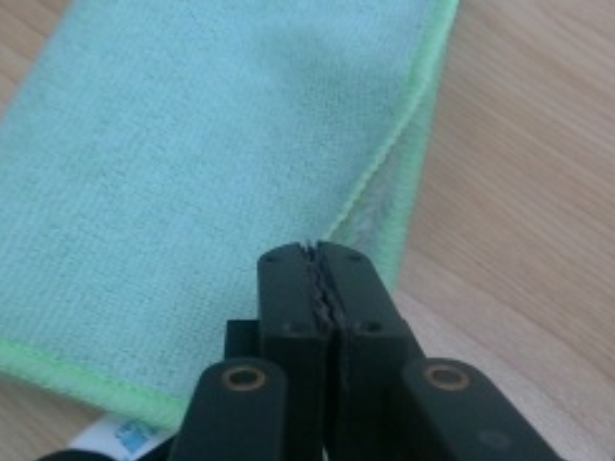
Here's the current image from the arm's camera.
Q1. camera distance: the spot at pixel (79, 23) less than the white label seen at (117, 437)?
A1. no

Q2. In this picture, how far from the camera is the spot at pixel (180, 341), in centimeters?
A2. about 12.6 centimeters

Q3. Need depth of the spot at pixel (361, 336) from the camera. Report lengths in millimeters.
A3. about 77 millimeters

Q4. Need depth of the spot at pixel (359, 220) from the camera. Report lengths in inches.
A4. about 5.8 inches

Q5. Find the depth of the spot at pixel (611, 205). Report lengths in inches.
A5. about 6.2 inches

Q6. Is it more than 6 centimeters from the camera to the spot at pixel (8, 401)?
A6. yes

